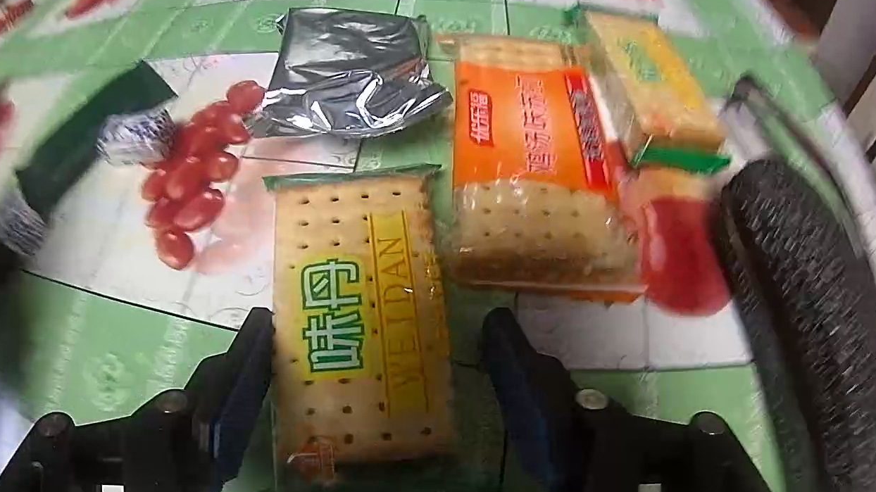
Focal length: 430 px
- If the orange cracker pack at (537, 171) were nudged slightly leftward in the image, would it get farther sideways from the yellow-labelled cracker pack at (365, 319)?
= no
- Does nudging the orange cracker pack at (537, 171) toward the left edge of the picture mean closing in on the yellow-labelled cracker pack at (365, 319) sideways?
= yes
